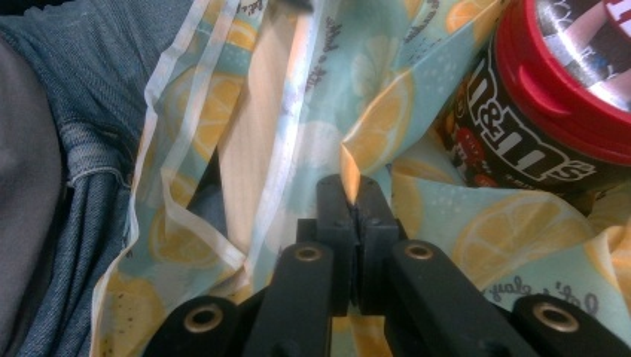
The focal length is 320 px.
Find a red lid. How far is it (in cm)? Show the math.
Position in the image: (576, 118)
Opposite edges: (500, 23), (619, 164)
Size in pixels = sqrt((619 - 500)**2 + (164 - 23)**2) = 185 px
Actual size ~ 4.7 cm
Distance from the camera = focal length * actual size / size in pixels = 320 * 4.7 / 185 = 8.1 cm
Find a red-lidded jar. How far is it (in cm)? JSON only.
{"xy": [535, 122], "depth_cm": 8.6}
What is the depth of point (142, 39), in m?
0.222
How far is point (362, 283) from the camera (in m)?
0.074
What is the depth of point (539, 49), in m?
0.076
